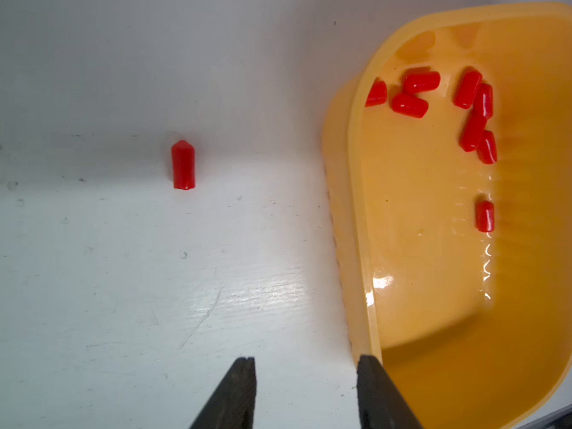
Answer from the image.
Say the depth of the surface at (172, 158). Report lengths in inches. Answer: 6.4 inches
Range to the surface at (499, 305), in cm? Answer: 23.7 centimeters
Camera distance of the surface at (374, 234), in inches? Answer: 7.9 inches
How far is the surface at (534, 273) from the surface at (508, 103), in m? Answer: 0.124 meters
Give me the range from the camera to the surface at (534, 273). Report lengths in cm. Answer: 20.8 centimeters
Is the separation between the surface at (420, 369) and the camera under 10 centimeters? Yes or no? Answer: No
